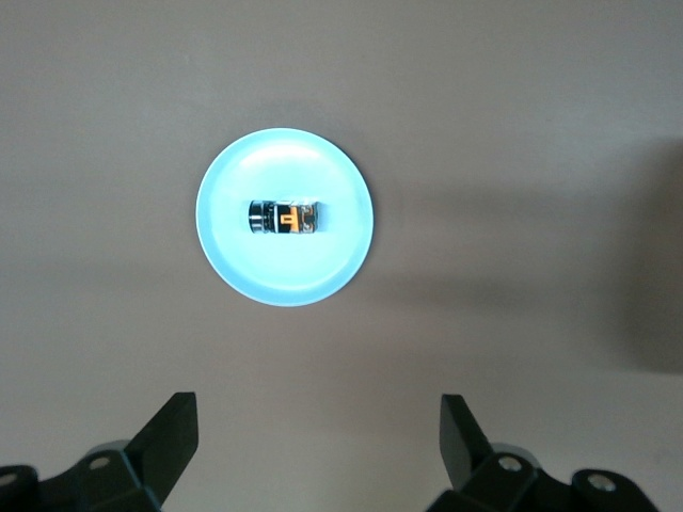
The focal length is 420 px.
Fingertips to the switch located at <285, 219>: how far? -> 272 mm
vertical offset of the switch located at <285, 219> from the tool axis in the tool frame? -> up 81 mm
